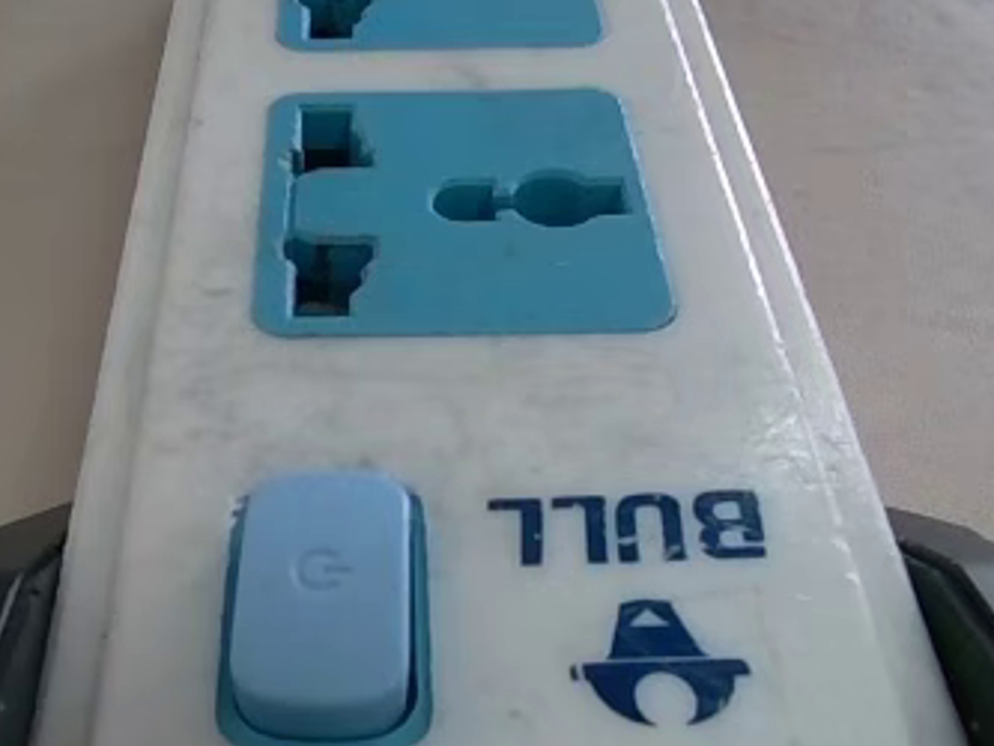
Does hugging the right side of the frame give less or more clearance from the light blue switch than hugging the left side?
Answer:
more
Interpolating halfway from the power strip toward the light blue switch, is the new point to the left or right of where you started?
Answer:
left
